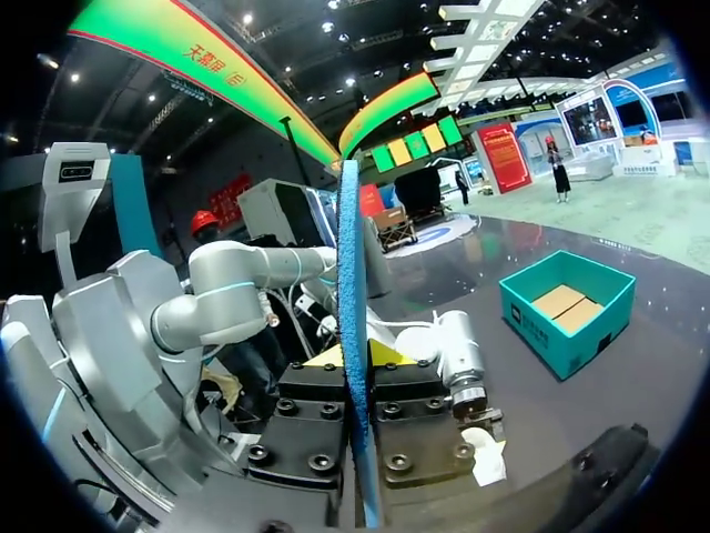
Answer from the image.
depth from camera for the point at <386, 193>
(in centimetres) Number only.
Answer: 782.7
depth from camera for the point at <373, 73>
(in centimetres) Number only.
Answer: 620.8
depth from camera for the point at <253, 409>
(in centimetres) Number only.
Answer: 177.5
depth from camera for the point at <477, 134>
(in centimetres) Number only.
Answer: 671.2
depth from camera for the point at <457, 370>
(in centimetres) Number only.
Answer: 41.6
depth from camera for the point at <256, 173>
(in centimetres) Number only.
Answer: 748.6
